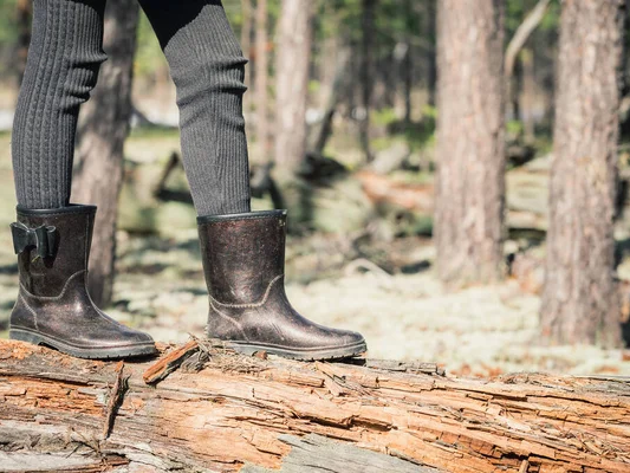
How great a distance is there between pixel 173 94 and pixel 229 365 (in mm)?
60024

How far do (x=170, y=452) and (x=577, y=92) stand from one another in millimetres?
4136

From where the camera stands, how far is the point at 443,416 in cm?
223

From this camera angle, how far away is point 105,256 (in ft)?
20.1

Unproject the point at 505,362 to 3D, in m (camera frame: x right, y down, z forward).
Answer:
(1.23, 0.81, 5.10)

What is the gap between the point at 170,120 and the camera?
157 feet

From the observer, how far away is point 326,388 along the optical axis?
230 centimetres

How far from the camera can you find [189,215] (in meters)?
9.83

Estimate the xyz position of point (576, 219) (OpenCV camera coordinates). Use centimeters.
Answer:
(176, -12, 534)

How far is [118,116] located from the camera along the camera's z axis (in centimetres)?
601

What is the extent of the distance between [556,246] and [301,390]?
3594 mm

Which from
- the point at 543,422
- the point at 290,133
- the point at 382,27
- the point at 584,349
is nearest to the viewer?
the point at 543,422

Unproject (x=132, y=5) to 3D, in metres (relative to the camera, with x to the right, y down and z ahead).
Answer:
(-1.36, -1.72, 5.86)

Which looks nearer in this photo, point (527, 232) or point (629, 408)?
point (629, 408)

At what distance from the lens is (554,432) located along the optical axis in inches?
88.5

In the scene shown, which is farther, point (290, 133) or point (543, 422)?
point (290, 133)

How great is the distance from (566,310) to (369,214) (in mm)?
5064

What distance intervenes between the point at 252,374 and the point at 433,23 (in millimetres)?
26430

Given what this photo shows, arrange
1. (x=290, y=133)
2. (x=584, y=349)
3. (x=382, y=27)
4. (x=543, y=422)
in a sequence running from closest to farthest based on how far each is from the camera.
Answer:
(x=543, y=422) → (x=584, y=349) → (x=290, y=133) → (x=382, y=27)

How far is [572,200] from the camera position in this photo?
536 centimetres

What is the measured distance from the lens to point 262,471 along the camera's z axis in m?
2.17

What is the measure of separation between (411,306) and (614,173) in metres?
2.01

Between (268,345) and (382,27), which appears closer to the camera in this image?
(268,345)
